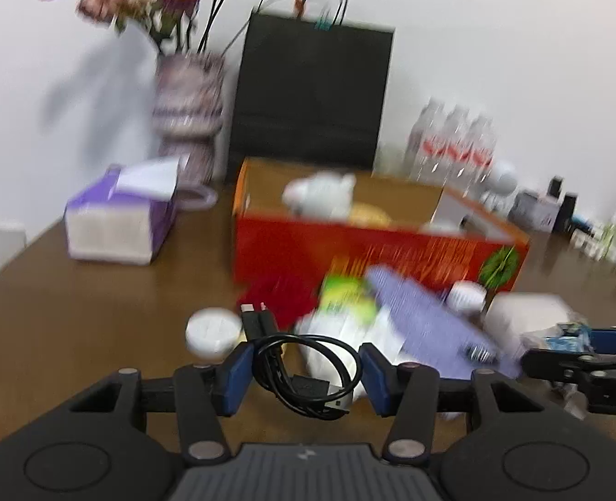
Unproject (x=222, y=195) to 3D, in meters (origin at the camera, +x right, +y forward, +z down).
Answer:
(-0.145, 0.566, -0.095)

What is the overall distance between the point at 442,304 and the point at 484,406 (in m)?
0.252

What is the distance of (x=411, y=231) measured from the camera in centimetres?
30.9

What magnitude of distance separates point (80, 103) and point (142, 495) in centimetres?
81.5

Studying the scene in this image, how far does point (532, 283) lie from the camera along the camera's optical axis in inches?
16.48

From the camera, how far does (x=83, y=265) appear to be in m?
0.307

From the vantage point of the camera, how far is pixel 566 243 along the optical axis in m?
0.675

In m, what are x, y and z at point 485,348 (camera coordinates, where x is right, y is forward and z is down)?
(0.151, 0.254, 0.081)

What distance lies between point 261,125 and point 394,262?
14.29 inches

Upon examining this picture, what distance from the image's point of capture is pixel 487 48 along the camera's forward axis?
0.610 metres

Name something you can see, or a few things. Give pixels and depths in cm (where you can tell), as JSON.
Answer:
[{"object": "white round disc", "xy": [214, 332], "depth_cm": 23.8}, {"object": "red cardboard box", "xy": [356, 251], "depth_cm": 31.2}, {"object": "purple tissue box", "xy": [122, 219], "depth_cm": 30.3}, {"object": "white plush toy", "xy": [321, 192], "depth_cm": 29.9}, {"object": "black paper bag", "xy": [310, 96], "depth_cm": 54.6}, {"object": "coiled black USB cable", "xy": [305, 371]}]

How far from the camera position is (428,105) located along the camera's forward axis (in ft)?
2.129

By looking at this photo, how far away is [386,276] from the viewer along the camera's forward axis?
0.961ft

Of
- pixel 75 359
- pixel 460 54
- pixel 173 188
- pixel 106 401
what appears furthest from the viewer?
pixel 460 54

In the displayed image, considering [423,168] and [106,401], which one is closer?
[106,401]

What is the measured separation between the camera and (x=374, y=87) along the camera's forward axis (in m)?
0.537

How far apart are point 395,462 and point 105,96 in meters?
0.796

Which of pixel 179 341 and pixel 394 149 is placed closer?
pixel 179 341
